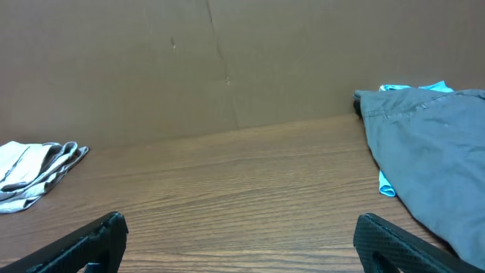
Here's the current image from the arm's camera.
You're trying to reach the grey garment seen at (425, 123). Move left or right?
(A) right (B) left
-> A
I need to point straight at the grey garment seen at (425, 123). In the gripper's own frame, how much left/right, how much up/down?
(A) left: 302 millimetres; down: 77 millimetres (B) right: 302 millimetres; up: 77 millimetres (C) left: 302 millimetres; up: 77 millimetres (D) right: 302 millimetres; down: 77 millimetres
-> D
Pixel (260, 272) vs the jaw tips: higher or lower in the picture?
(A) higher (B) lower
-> B
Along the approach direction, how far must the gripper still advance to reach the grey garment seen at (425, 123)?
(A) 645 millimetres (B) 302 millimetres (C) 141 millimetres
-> B
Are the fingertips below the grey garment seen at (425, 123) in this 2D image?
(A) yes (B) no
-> A
